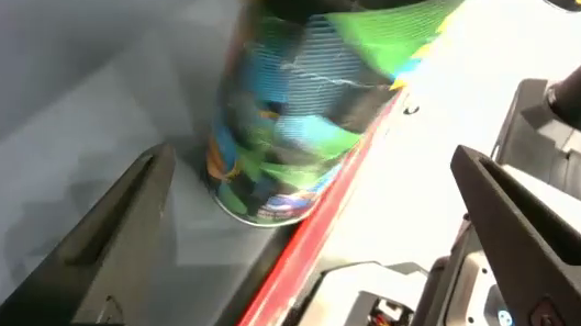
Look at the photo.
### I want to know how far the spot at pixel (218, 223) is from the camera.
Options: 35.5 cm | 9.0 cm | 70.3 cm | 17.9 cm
17.9 cm

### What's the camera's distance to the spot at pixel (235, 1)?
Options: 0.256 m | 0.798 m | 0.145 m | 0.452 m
0.256 m

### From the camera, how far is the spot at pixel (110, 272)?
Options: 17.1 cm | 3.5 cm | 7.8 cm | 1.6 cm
7.8 cm

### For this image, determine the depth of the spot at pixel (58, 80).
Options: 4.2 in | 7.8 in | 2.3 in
7.8 in

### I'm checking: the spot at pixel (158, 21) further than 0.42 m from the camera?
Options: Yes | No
No

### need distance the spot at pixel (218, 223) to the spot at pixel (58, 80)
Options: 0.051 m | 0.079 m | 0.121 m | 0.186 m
0.121 m

